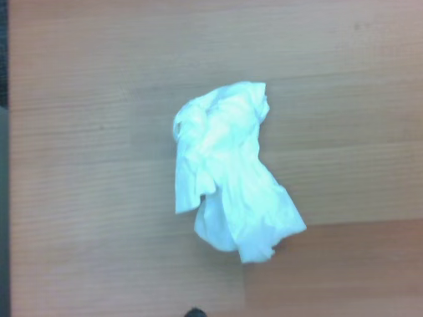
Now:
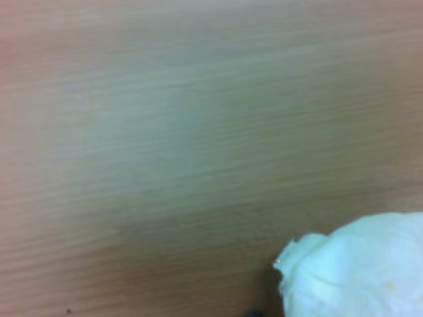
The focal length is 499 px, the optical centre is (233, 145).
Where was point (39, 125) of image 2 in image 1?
[103, 46]
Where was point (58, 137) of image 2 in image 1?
[109, 52]
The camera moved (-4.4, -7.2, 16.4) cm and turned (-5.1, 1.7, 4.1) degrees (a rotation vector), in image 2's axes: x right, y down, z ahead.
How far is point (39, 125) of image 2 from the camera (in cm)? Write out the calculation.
Match in image 1: (103, 46)
Lens distortion: small
With the camera's turn undone = (103, 46) rotated by (5.1, -1.7, -4.1) degrees = (76, 8)
Disparity in y = 8 - 125 = -117 px
Pixels from centre = 8 - 145 = -137 px
Depth = (focal length * move down - pixels from centre * move ahead) / disparity = (499 * (-7.2) - (-137) * 16.4) / (-117) = (-3592.8 - (-2246.8)) / (-117) = -1346 / (-117) = 11.5 cm
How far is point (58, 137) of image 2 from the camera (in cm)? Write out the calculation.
Match in image 1: (109, 52)
Lens distortion: small
With the camera's turn undone = (109, 52) rotated by (5.1, -1.7, -4.1) degrees = (82, 14)
Disparity in y = 14 - 137 = -123 px
Pixels from centre = 14 - 145 = -131 px
Depth = (focal length * move down - pixels from centre * move ahead) / disparity = (499 * (-7.2) - (-131) * 16.4) / (-123) = (-3592.8 - (-2148.4)) / (-123) = -1444.4 / (-123) = 11.7 cm
